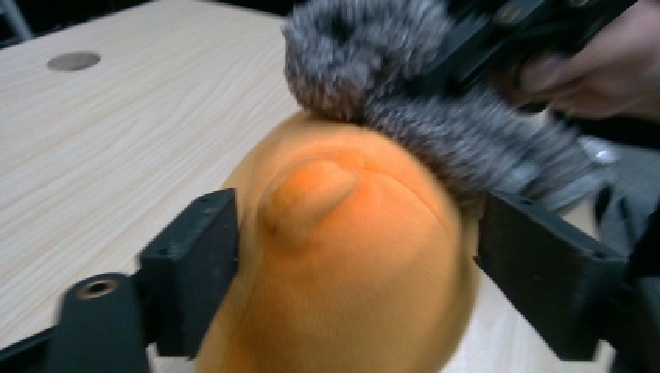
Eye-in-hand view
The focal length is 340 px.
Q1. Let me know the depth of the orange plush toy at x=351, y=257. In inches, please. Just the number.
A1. 3.6

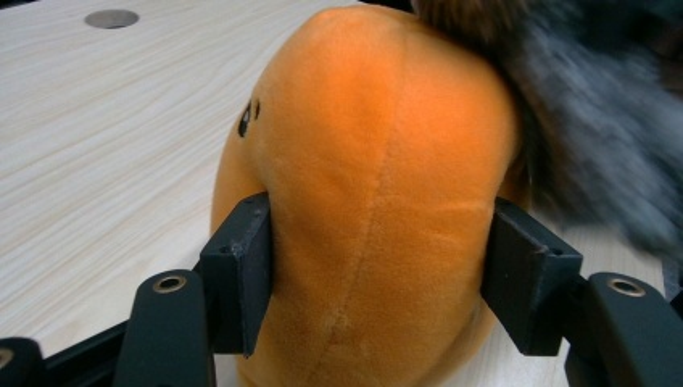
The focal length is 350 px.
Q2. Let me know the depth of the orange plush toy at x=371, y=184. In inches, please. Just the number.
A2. 2.9

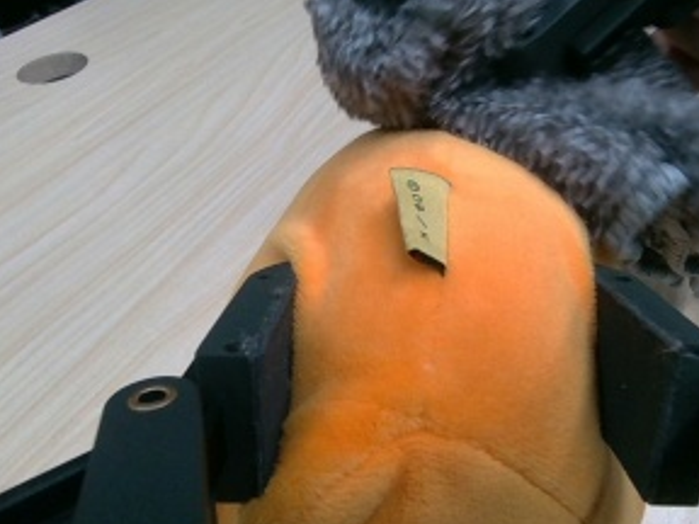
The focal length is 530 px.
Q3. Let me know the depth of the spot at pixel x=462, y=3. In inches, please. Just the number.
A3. 4.0

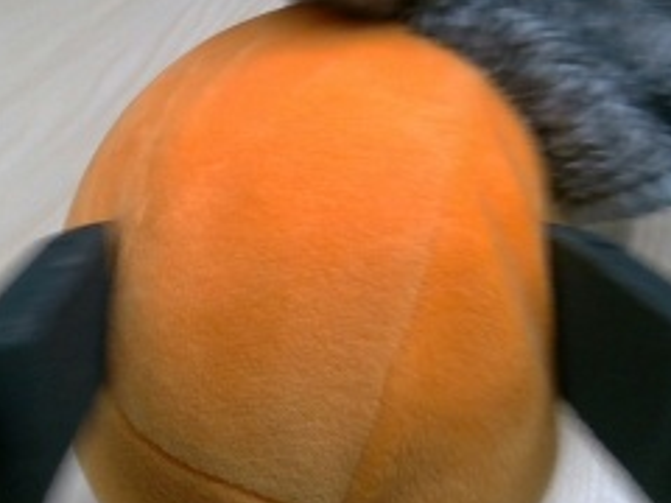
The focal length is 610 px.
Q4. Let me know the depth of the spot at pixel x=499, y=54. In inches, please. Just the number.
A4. 4.3

